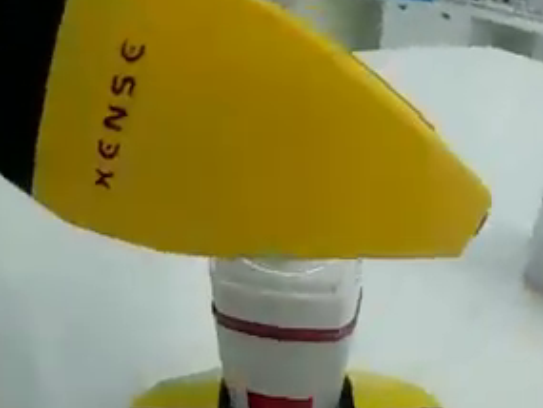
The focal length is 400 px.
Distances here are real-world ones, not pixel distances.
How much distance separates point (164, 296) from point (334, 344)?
16.4 centimetres

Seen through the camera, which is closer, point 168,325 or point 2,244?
point 168,325

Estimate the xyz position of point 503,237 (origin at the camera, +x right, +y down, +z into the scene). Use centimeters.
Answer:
(17.6, 2.6, 27.0)

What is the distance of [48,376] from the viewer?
174 mm

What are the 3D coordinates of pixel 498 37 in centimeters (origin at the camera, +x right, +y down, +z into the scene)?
(174.9, -129.5, 257.9)

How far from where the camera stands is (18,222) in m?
0.29

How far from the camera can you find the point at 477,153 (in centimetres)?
39.3

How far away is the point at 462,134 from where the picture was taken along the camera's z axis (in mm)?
433

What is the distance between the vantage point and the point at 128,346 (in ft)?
0.65

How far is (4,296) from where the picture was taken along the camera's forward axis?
0.720 ft

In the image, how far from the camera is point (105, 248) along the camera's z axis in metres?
0.26

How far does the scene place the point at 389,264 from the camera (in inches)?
9.91

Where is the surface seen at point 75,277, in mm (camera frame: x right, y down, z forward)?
(-129, 48, 240)

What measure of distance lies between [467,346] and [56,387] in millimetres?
218

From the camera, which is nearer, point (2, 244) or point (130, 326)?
point (130, 326)

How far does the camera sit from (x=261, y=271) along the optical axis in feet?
0.26

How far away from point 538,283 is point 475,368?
90 mm

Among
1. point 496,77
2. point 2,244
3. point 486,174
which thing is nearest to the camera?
point 2,244

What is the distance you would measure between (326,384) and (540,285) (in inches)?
8.26

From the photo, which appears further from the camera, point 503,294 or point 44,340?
point 503,294

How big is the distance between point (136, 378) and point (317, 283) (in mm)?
145

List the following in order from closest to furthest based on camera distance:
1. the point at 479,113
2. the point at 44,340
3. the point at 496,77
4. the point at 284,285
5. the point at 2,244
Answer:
the point at 284,285 → the point at 44,340 → the point at 2,244 → the point at 479,113 → the point at 496,77

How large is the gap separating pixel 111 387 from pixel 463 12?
293.6 cm
